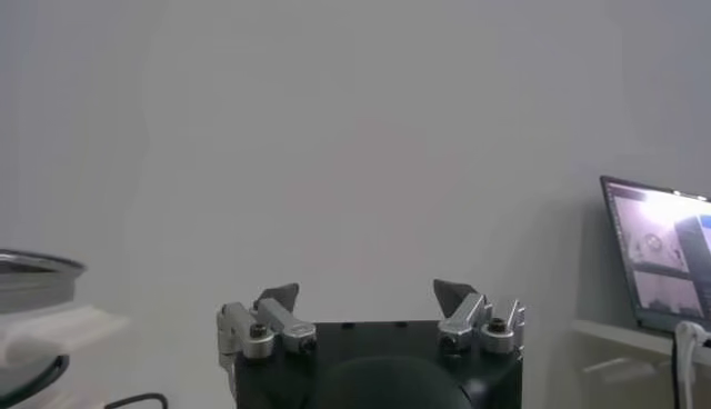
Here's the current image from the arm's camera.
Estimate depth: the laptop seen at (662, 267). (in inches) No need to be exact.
26 inches
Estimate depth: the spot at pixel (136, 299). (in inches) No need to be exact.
21 inches
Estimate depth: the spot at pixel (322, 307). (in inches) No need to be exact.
23 inches
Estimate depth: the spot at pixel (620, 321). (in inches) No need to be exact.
28 inches
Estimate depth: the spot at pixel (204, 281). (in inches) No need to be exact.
22 inches
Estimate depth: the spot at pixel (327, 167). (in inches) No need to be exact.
24 inches
